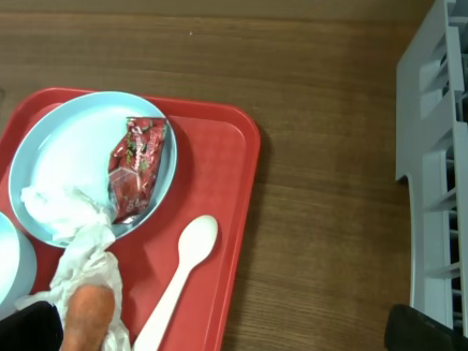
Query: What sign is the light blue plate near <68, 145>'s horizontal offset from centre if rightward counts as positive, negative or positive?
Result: Negative
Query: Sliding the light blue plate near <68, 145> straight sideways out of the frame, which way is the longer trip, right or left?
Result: Right
